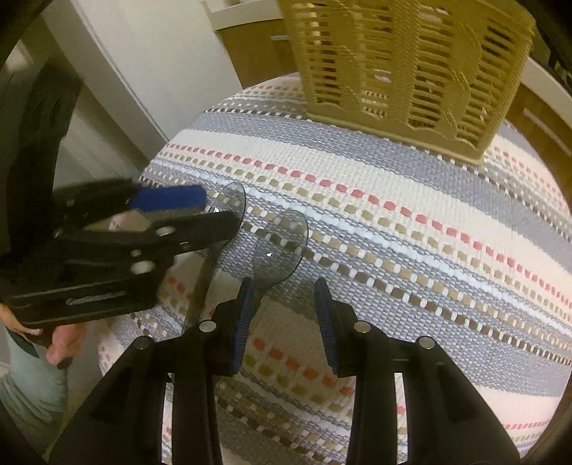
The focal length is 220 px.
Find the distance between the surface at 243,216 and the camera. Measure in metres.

0.171 m

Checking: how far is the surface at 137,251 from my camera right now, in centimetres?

8.1 cm

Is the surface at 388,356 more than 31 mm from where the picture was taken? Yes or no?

Yes

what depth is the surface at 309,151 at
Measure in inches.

7.2 in

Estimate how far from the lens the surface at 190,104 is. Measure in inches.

15.8 in

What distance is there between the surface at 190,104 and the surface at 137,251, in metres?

0.462 m

